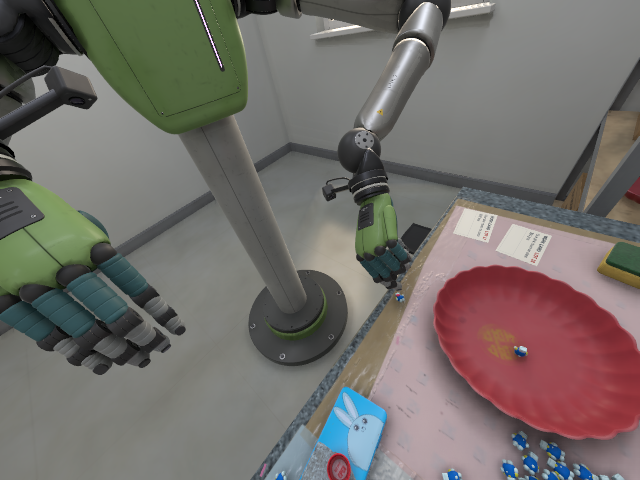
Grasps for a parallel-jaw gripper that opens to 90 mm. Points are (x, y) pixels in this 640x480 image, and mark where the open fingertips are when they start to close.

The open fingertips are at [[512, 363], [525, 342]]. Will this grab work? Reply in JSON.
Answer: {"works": true}

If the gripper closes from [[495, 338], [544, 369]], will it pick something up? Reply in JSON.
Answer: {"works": true}

